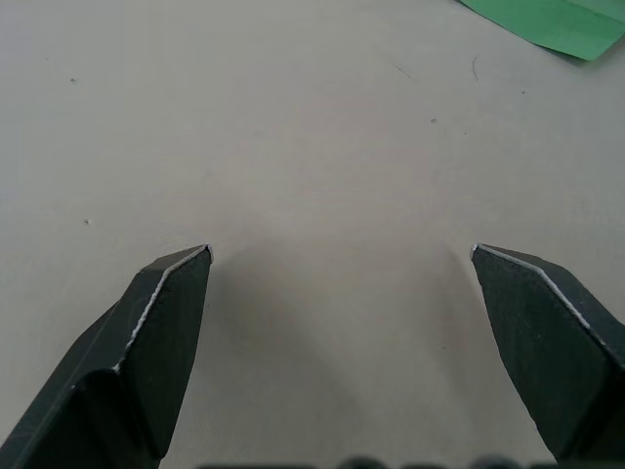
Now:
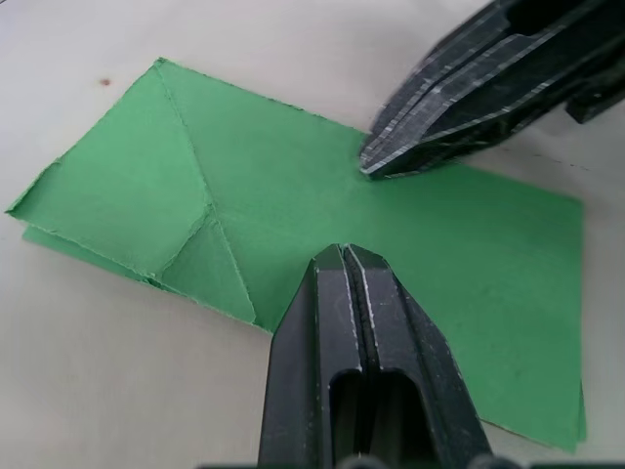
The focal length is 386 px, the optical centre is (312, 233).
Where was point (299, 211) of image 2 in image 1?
out of view
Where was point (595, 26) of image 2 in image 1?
out of view
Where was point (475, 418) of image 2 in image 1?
on the gripper
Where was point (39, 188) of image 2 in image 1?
out of view
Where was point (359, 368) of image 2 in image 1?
on the gripper
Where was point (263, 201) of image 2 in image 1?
out of view
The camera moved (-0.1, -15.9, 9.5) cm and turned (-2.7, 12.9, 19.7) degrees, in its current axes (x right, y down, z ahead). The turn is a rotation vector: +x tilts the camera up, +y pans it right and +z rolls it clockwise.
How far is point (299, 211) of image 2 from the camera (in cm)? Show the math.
In image 1: out of view, so can't triangulate
Estimated depth: about 11.0 cm
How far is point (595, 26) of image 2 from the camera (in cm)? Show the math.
In image 1: out of view, so can't triangulate
Estimated depth: about 8.5 cm
